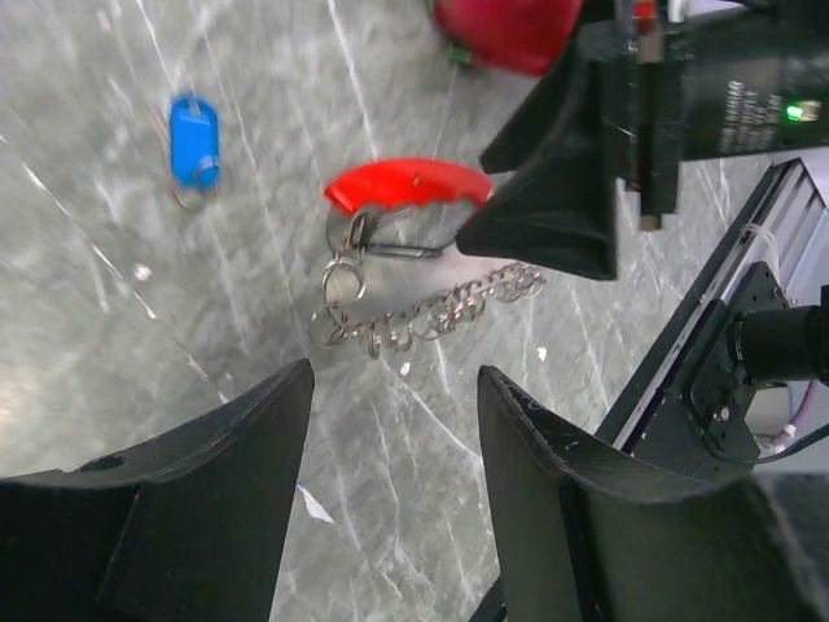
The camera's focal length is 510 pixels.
Q: Suppose the picture is reflected across a vertical line. Would the blue-headed key seen at (194, 119) then sit to the left or right of the red clip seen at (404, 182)?
A: right
Q: If the image were flipped horizontally, which would be further left, the red clip or the blue-headed key seen at (194, 119)?
A: the red clip
